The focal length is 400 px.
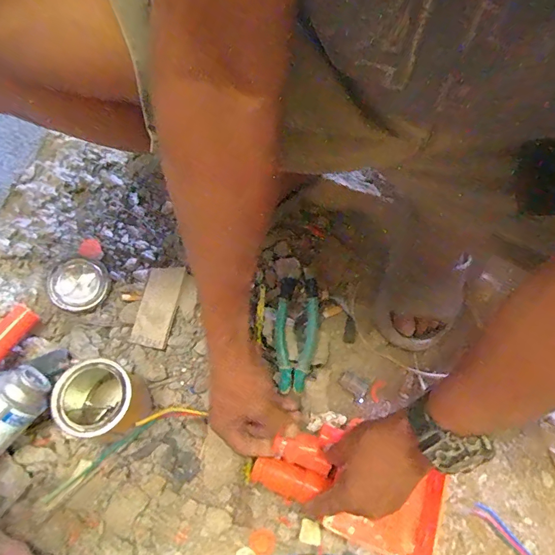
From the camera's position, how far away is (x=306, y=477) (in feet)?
1.533

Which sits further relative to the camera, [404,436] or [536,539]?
[536,539]

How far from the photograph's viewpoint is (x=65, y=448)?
517mm

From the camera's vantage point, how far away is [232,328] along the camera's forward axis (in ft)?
1.258

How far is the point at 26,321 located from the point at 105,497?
0.243 meters

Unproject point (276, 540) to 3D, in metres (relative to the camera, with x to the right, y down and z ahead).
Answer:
(-0.001, 0.318, 0.490)

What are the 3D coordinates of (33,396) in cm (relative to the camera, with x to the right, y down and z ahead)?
(-28.0, 13.7, 46.4)

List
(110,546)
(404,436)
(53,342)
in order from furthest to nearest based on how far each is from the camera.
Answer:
(53,342), (110,546), (404,436)

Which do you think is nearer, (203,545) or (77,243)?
(203,545)

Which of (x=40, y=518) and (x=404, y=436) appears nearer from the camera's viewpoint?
(x=404, y=436)

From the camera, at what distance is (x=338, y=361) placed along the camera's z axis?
1.876 ft

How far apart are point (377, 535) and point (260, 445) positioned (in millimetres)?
184

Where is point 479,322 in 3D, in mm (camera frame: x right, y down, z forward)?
(292, 65, 586)

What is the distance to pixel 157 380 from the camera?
55.6cm

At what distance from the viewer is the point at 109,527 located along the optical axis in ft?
1.604

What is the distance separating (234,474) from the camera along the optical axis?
1.678 ft

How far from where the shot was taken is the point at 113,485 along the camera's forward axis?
50.5cm

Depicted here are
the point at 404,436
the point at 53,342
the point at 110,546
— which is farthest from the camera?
the point at 53,342

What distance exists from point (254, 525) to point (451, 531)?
9.54 inches

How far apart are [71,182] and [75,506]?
423mm

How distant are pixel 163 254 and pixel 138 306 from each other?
8.4 cm

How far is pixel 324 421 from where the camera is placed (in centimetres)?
52.9

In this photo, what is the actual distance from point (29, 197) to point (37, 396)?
0.862 ft
